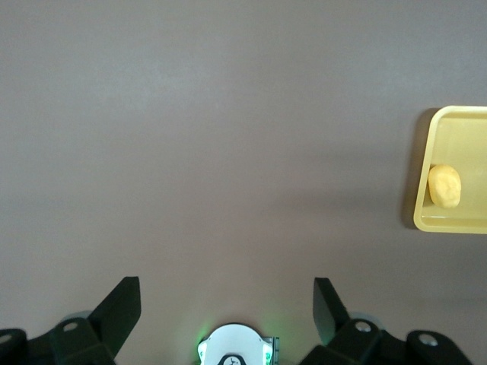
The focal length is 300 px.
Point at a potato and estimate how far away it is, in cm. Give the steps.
Location: (444, 178)
Endpoints: (444, 164), (444, 207)
Size in the image = 207 - 164 = 43 px
Real size ≈ 8.9 cm
Depth = focal length × real size / size in the image = 300 × 8.9 / 43 = 62.1 cm
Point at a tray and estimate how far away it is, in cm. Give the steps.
Location: (457, 136)
Endpoints: (450, 106), (450, 232)
Size in the image = 232 - 106 = 126 px
Real size ≈ 26.6 cm
Depth = focal length × real size / size in the image = 300 × 26.6 / 126 = 63.3 cm
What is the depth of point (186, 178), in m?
0.653
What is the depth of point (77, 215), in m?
0.692
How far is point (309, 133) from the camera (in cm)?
61.2
